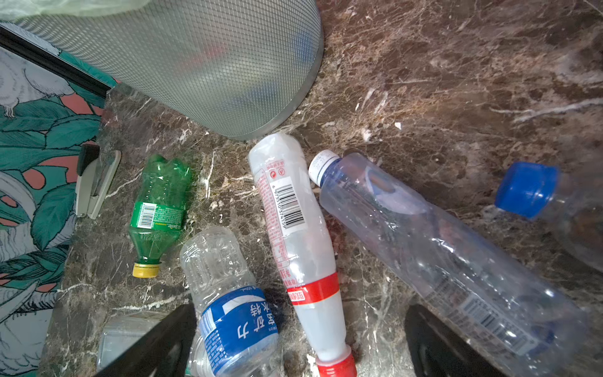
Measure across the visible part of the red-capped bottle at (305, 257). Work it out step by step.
Actual size ≈ 5.0 cm
Endpoints: (276, 265), (333, 250)
Size in the image = √((333 - 276)² + (265 - 250)²) = 59 px
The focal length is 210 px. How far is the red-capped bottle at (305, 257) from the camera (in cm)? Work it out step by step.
Depth = focal length × actual size / size in the image = 210 × 5.0 / 59 = 17.8 cm
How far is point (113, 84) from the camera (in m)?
0.642
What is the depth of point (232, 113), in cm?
24.0
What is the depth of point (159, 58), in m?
0.166
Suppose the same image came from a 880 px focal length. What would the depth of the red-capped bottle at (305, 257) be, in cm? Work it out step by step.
Depth = focal length × actual size / size in the image = 880 × 5.0 / 59 = 74.6 cm
